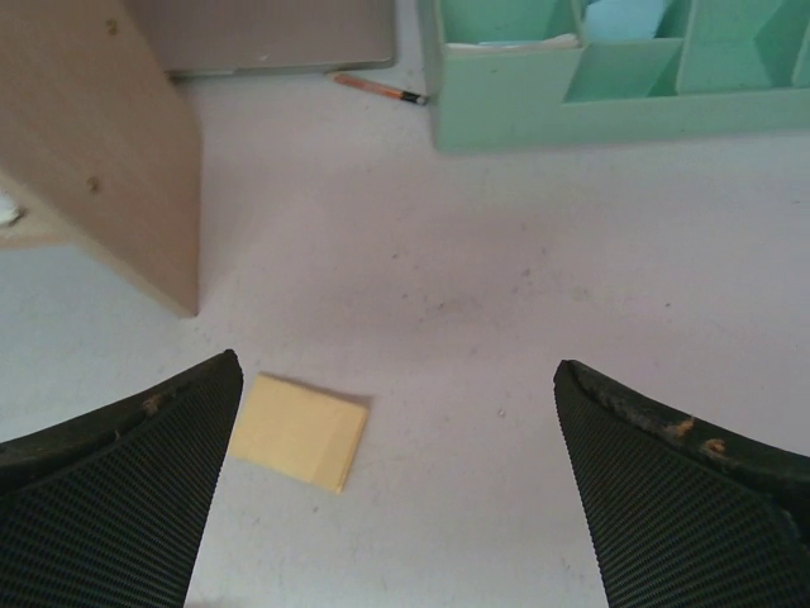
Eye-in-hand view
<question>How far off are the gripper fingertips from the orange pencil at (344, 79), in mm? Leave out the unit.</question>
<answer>315</answer>
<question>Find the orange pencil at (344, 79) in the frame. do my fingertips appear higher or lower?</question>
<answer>lower</answer>
